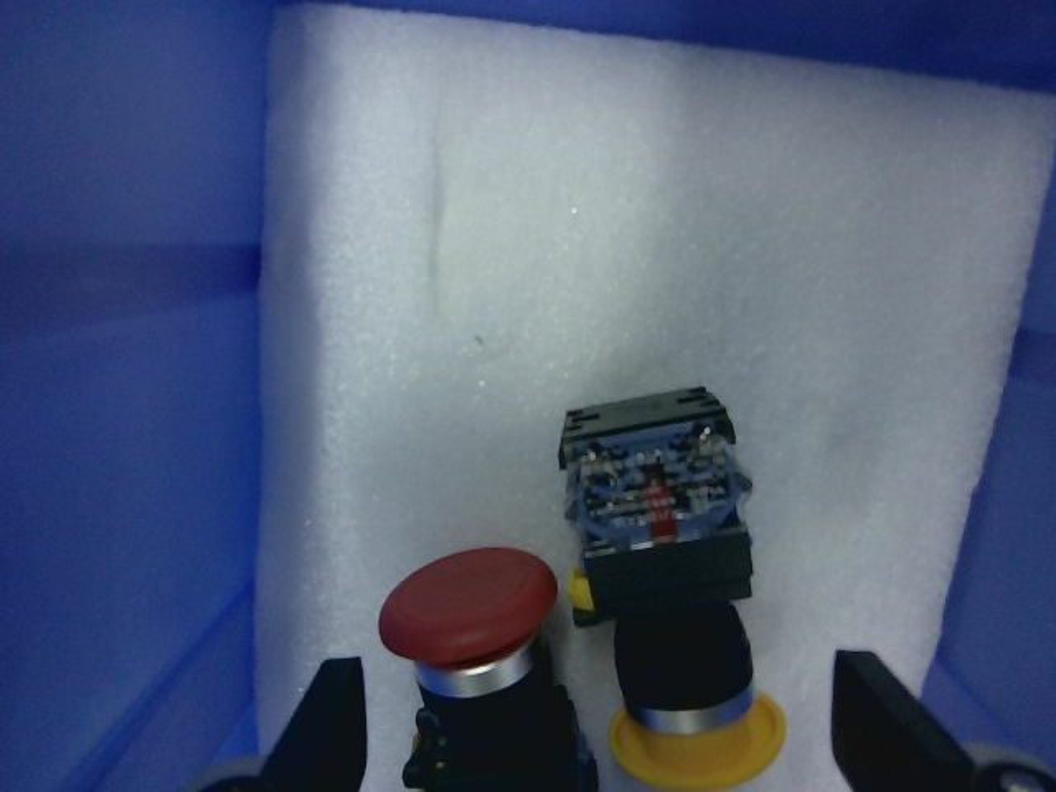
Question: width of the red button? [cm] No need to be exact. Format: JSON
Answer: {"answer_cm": 4}

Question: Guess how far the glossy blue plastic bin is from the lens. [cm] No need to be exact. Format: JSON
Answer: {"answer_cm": 14}

